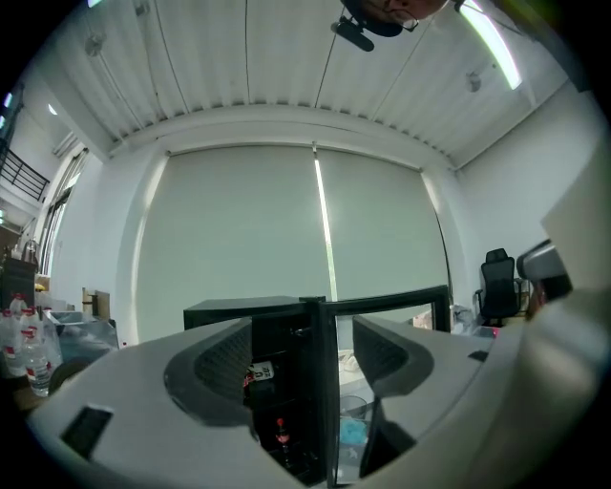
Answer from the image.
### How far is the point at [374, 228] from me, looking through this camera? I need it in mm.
Around 1392 mm.

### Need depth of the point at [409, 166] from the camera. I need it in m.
About 1.825 m from the camera.

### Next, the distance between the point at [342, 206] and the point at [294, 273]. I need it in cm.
That's roughly 80.1 cm.

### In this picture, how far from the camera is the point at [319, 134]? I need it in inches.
Somewhere near 57.2 in.

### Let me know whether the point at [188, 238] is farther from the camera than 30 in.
yes

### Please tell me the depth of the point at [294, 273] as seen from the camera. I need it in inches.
I'd say 45.2 in.

